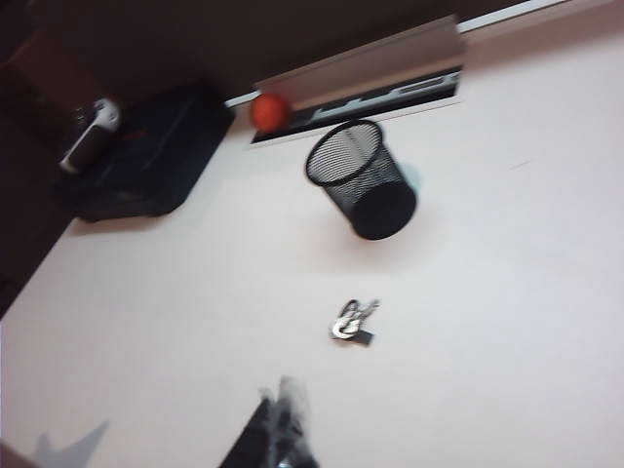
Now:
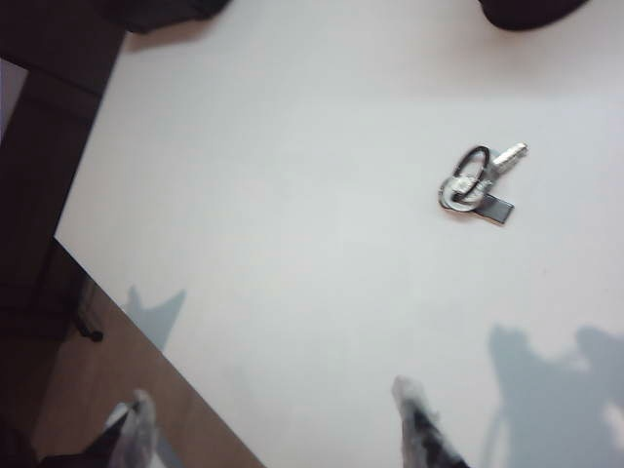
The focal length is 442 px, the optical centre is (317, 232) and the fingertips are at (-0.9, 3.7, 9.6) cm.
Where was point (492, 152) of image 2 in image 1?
[360, 303]
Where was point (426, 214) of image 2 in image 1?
[321, 343]
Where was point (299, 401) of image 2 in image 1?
out of view
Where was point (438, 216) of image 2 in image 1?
[328, 344]
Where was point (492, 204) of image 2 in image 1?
[362, 334]
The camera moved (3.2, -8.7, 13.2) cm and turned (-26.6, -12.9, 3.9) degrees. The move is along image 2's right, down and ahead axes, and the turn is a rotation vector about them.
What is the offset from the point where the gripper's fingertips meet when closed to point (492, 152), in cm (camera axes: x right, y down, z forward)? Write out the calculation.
Match in image 1: (360, 303)
Lens distortion: small
Corrected for the turn = (360, 303) rotated by (26.6, 12.9, -3.9) degrees = (468, 83)
Disparity in y = 83 - 152 = -69 px
Pixels from centre = 83 - 232 = -149 px
Depth = (focal length * move down - pixels from centre * move ahead) / disparity = (442 * (-8.7) - (-149) * 13.2) / (-69) = (-3845.4 - (-1966.8)) / (-69) = -1878.6 / (-69) = 27.2 cm
Right of the camera = (x - centre x) * depth / focal length = (492 - 317) * 27.2 / 442 = 10.8 cm
Down from the camera = (y - centre y) * depth / focal length = (152 - 232) * 27.2 / 442 = -4.9 cm
From the fingertips = (right, down, depth) - fingertips = (10.8, -4.9, 27.2) - (-0.9, 3.7, 9.6) = (11.7, -8.6, 17.6) cm
Between the fingers? no
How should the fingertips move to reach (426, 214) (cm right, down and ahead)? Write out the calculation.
Match in image 1: (321, 343)
Lens distortion: small
Corrected for the turn = (321, 343) rotated by (26.6, 12.9, -3.9) degrees = (424, 129)
Disparity in y = 129 - 214 = -85 px
Pixels from centre = 129 - 232 = -103 px
Depth = (focal length * move down - pixels from centre * move ahead) / disparity = (442 * (-8.7) - (-103) * 13.2) / (-85) = (-3845.4 - (-1359.6)) / (-85) = -2485.8 / (-85) = 29.2 cm
Right of the camera = (x - centre x) * depth / focal length = (426 - 317) * 29.2 / 442 = 7.2 cm
Down from the camera = (y - centre y) * depth / focal length = (214 - 232) * 29.2 / 442 = -1.2 cm
From the fingertips = (right, down, depth) - fingertips = (7.2, -1.2, 29.2) - (-0.9, 3.7, 9.6) = (8.1, -4.9, 19.6) cm
Between the fingers? no
